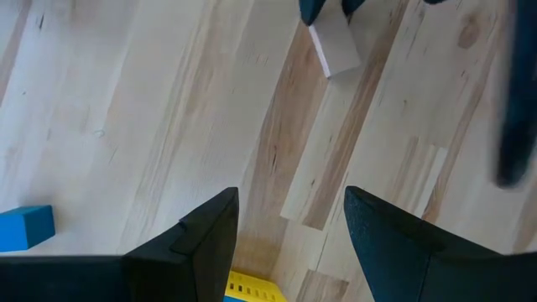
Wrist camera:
how much sideways and how much vertical for the gripper to target the blue block at [27, 222]
Roughly is fine. Use a full sentence. -> The horizontal and vertical correction to target the blue block at [27, 222] is 8 inches to the left and 3 inches down.
depth from camera for the blue block at [27, 222]
Roughly is fine. Use a full sentence. -> Along the camera's viewing axis, the blue block at [27, 222] is 9 inches out.
